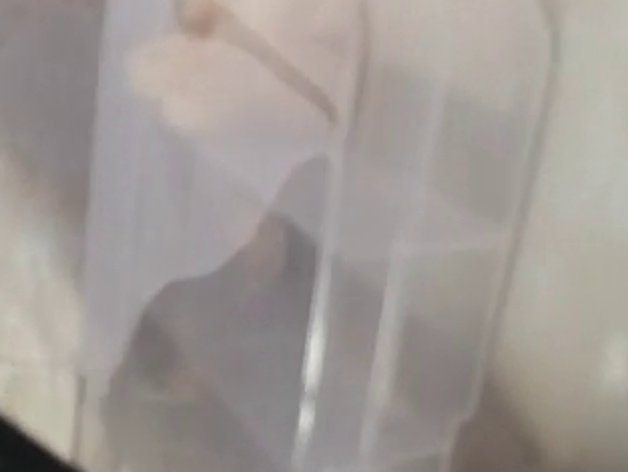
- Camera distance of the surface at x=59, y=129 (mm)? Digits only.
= 230
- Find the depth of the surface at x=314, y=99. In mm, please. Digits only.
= 130
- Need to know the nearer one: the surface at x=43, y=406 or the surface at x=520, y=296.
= surface at x=520, y=296
